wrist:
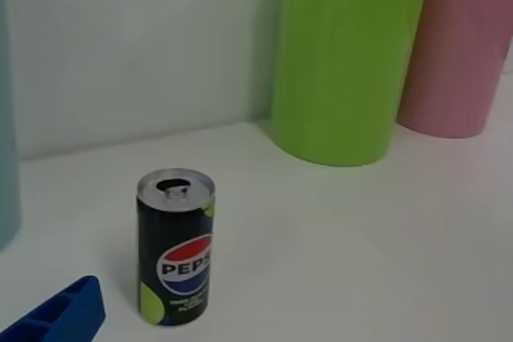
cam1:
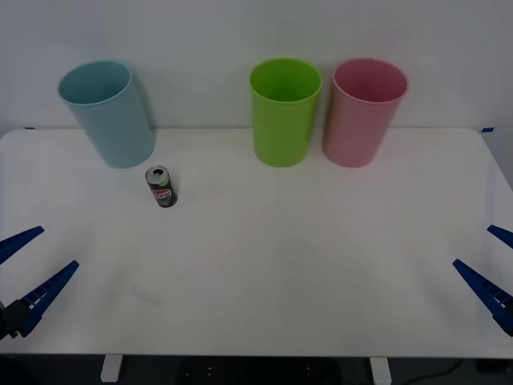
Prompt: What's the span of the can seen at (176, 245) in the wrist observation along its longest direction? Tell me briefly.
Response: Somewhere around 0.111 meters.

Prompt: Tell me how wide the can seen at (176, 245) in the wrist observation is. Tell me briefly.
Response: 0.049 meters, roughly.

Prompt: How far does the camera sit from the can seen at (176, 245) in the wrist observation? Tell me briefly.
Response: Looks like 0.380 meters.

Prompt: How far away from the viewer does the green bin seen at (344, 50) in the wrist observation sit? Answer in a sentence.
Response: The camera is 0.606 meters from the green bin seen at (344, 50) in the wrist observation.

